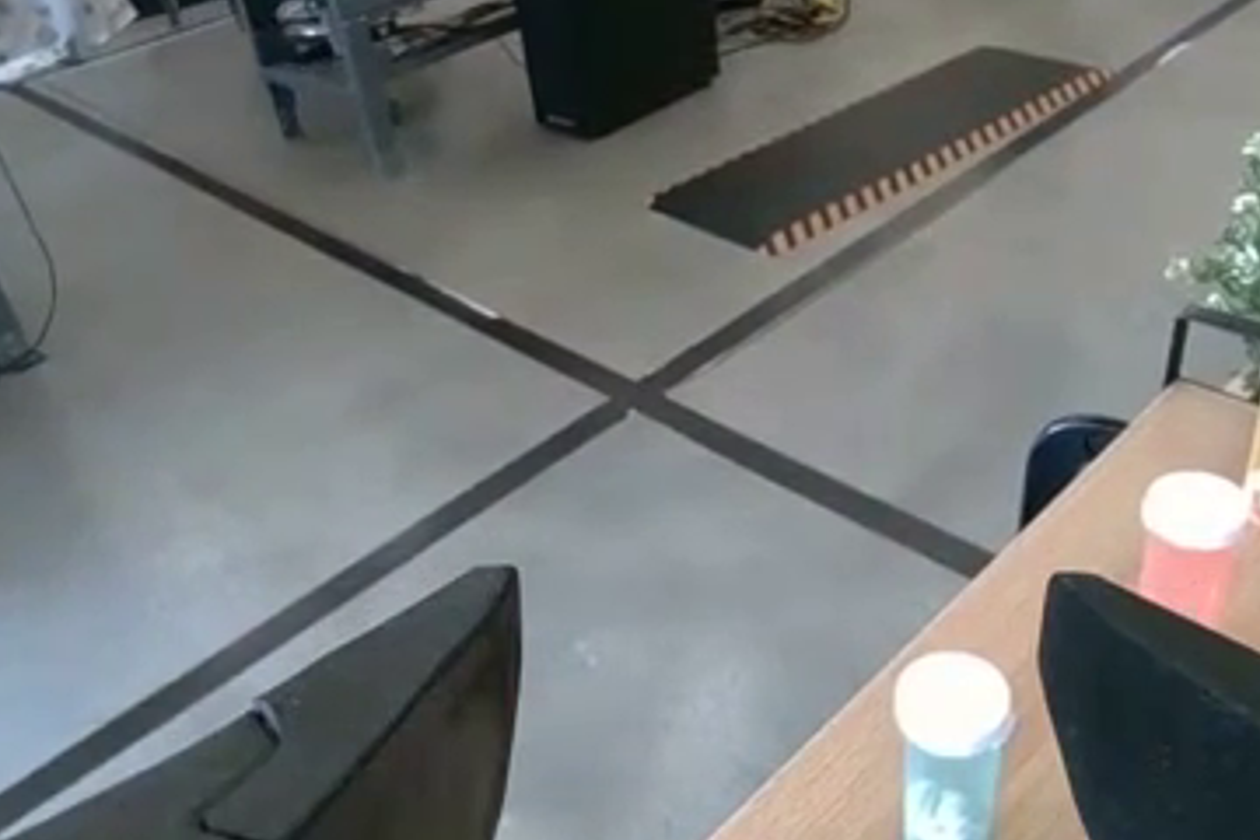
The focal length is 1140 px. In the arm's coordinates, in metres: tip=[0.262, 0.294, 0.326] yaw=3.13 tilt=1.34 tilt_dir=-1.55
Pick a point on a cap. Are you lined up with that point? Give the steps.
Cap: pixel (953, 694)
Where the gripper would land if lowered straight down: below the image
Offset right in the image ≈ 0.036 m
Offset up in the image ≈ 0.112 m
Image right, in the arm's axes = (cos(yaw), sin(yaw)) = (cos(3.13), sin(3.13)) = (-1.000, 0.012)
Image up, in the arm's axes = (-sin(yaw), cos(yaw)) = (-0.012, -1.000)
Move = offset right · image right + offset up · image up = 0.036 · (-1.000, 0.012) + 0.112 · (-0.012, -1.000) = (-0.037, -0.112) m
Target = tip + move = (0.262, 0.294) + (-0.037, -0.112) = (0.225, 0.182) m
Distance to move = √((-0.037)² + (-0.112)²) = 0.118 m
Lined up (within 0.02 m)? 0.118 ≥ 0.02, so no
